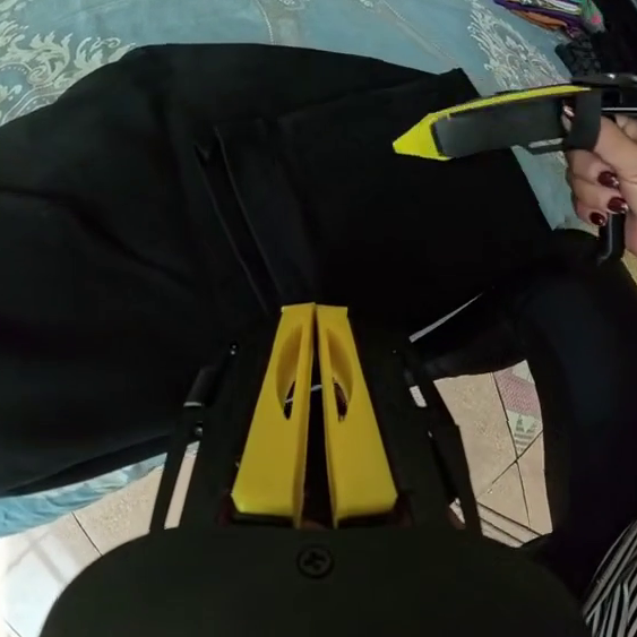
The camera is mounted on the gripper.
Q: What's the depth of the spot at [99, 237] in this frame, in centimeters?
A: About 21.6 cm
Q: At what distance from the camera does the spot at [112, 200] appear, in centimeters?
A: About 22.4 cm
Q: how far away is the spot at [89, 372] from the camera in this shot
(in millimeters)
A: About 198 mm
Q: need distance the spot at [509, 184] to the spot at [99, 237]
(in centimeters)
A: About 46.3 cm
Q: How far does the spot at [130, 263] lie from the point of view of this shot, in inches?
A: About 8.8 in
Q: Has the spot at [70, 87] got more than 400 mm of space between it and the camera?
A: No
